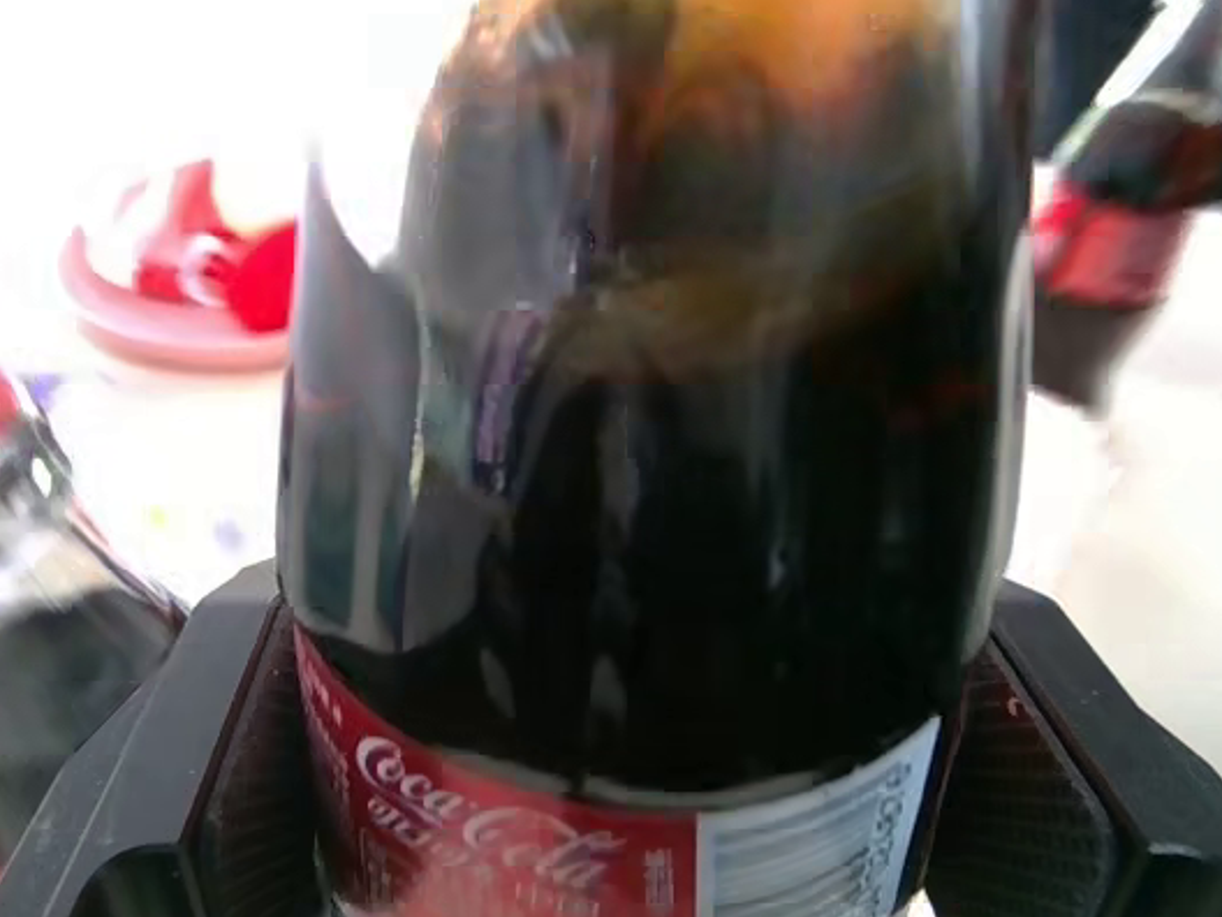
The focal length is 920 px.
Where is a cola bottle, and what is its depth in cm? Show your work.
Position in the image: (1142, 160)
Edges: (1067, 134), (1204, 201)
Apparent span = √((1204 − 1067)² + (201 − 134)²) = 153 px
Real span ≈ 4.9 cm
Depth = focal length × real span / apparent span = 920 × 4.9 / 153 = 29.5 cm
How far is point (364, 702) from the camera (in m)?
0.060
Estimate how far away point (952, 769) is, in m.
0.073
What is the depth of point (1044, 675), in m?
0.068
